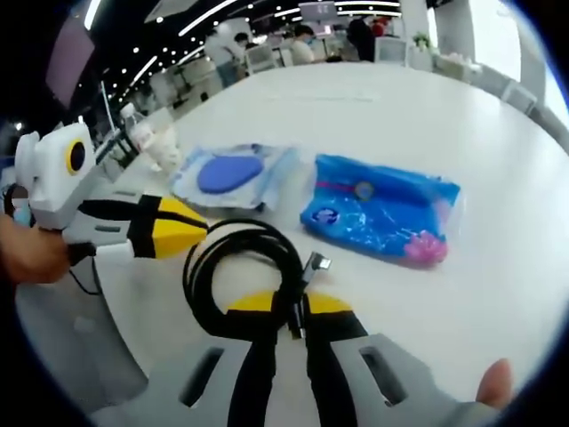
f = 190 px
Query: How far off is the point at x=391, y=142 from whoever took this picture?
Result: 22 centimetres.
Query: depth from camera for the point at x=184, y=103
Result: 414 centimetres.
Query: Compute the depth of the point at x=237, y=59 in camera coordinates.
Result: 223 centimetres.
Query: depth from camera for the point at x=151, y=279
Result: 17 centimetres.
